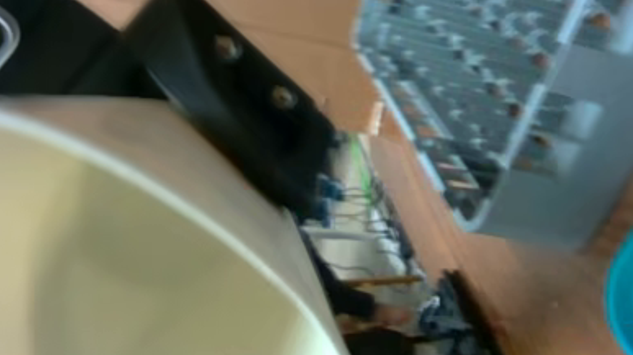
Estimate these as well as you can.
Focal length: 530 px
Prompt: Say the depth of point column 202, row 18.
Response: 13.7 cm

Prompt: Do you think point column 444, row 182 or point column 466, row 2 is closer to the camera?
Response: point column 444, row 182

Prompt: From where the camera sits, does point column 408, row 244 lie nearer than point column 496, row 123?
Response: no

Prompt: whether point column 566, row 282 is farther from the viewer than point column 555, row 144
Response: yes

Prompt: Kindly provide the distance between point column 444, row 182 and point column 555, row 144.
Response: 10.7 cm

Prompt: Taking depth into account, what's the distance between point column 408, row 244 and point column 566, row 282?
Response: 32.2 cm

